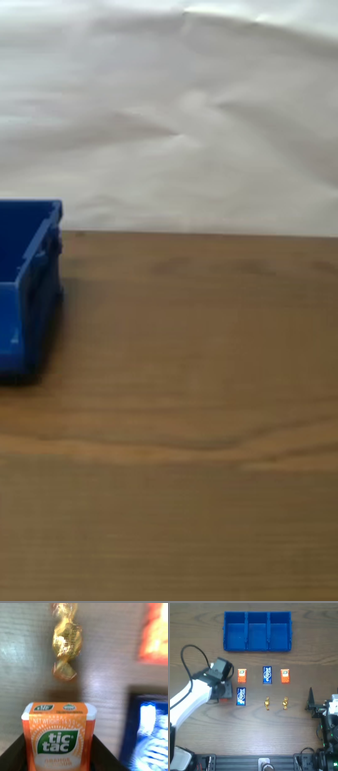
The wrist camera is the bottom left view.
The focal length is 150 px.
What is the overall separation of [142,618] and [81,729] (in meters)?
0.088

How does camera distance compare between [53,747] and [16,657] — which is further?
[16,657]

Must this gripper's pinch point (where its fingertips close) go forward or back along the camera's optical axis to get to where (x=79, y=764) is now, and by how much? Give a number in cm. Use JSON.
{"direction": "back", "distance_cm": 3.0}

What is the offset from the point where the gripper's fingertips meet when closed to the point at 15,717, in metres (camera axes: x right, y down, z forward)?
(-0.035, -0.012, 0.016)

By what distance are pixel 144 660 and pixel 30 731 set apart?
0.095 m

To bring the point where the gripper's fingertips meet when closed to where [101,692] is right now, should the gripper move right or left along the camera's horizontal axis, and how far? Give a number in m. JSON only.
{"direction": "right", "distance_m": 0.030}

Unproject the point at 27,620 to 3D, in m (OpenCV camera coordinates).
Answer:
(-0.038, -0.045, 0.096)

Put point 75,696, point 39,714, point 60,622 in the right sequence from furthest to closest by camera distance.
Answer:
point 75,696
point 60,622
point 39,714

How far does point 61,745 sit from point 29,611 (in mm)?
86

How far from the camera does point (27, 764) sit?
62 mm

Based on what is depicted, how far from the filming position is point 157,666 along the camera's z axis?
0.123 metres

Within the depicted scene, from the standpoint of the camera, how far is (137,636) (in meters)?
0.114

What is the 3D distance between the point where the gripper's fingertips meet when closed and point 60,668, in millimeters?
48

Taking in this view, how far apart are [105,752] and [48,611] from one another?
9.0 cm

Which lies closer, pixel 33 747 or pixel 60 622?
pixel 33 747

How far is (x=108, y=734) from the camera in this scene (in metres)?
0.130

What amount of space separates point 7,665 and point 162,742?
0.122 m

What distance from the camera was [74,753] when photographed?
73 millimetres

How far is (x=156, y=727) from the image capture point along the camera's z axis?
0.374ft

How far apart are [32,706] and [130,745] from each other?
0.289ft

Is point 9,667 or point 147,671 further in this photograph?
point 147,671

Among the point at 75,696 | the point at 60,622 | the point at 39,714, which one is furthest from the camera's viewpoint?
the point at 75,696

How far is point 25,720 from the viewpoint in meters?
0.065

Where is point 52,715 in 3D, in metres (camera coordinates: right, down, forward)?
(-0.014, 0.013, 0.066)

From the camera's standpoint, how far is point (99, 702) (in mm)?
121

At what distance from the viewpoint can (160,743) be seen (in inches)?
4.58

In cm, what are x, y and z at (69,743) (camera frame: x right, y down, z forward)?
(-0.7, 2.7, 7.1)
